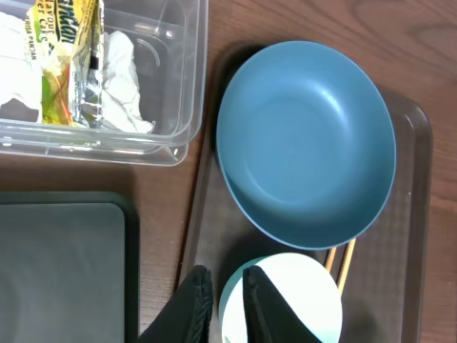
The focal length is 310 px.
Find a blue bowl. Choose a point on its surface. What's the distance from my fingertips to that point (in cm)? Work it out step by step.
Where the fingertips would meet: at (220, 281), depth ≈ 9.5 cm
Blue bowl: at (305, 137), depth ≈ 34.7 cm
Ahead = object depth - fingertip depth = 34.7 - 9.5 = 25.2 cm
Right of the fingertips ≈ 9.2 cm
Down from the fingertips ≈ -7.2 cm
Straight-line distance = √(ahead² + right² + down²) = √(25.2² + 9.2² + (-7.2)²) = 27.8 cm
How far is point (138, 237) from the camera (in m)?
0.274
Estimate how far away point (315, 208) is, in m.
0.337
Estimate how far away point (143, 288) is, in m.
0.281
